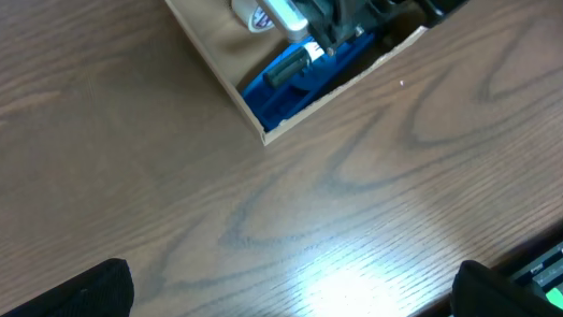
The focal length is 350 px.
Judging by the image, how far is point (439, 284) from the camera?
0.354 meters

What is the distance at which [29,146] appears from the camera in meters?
0.357

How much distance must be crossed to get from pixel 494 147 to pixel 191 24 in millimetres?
338

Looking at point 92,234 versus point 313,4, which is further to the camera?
point 92,234

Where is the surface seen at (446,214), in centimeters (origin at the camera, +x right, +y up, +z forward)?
(17.2, -5.8, 35.9)

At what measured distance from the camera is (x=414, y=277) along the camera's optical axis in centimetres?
35.4

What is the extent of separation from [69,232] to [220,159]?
0.168 m

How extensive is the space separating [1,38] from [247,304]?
1.224ft

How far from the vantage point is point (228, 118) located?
14.25 inches

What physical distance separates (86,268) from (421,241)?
34.0cm

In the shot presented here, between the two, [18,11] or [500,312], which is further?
[18,11]

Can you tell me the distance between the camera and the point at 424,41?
370mm

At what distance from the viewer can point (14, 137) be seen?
0.358m

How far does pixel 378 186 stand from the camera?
360 millimetres

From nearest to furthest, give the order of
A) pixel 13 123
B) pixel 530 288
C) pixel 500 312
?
pixel 500 312 < pixel 530 288 < pixel 13 123

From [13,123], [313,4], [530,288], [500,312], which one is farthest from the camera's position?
[13,123]

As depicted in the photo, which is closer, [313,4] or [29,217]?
[313,4]

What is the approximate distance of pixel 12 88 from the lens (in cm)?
36.0

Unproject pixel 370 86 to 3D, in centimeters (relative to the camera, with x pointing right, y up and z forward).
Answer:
(9.4, 7.6, 36.6)

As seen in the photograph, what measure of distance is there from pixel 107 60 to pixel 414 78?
32.2cm

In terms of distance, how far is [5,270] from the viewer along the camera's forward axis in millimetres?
350

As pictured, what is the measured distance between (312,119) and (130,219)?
21.0 centimetres

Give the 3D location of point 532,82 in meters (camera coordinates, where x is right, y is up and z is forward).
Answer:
(0.273, 0.083, 0.369)
